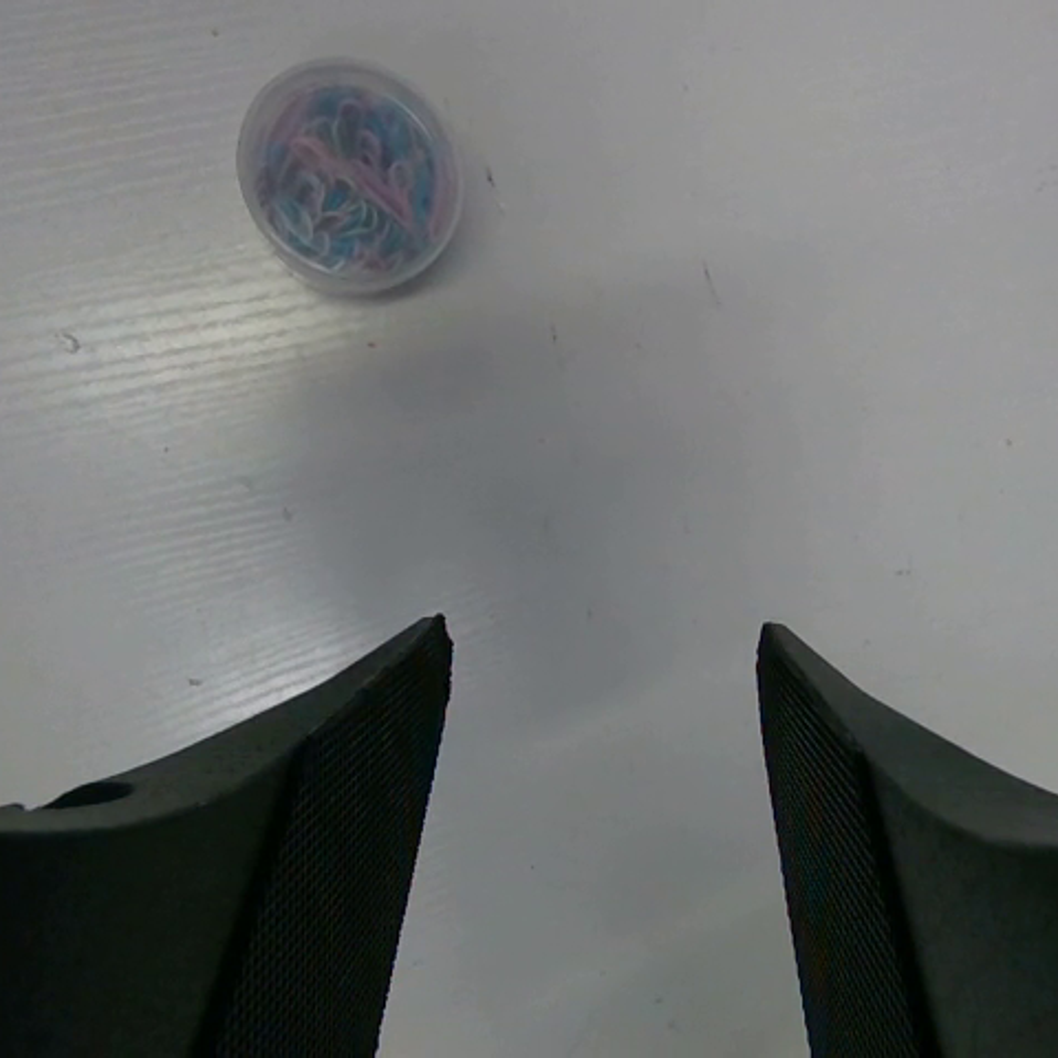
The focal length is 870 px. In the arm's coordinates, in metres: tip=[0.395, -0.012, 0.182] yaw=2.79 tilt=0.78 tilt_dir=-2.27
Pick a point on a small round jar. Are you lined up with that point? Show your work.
Small round jar: at (344, 159)
Going straight down, the gripper lands at: (467, 512)
Error right in the image ~ -0.039 m
Error up in the image ~ 0.106 m
Image right, in the arm's axes = (cos(yaw), sin(yaw)) = (cos(2.79), sin(2.79)) = (-0.939, 0.344)
Image up, in the arm's axes = (-sin(yaw), cos(yaw)) = (-0.344, -0.939)
Move = error right * image right + error up * image up = -0.039 * (-0.939, 0.344) + 0.106 * (-0.344, -0.939) = (0.000, -0.113) m
Target = tip + move = (0.395, -0.012) + (0.000, -0.113) = (0.395, -0.125) m
Distance to move = sqrt(0.000**2 + (-0.113)**2) = 0.113 m
Lined up (within 0.02 m)? 0.113 >= 0.02, so no
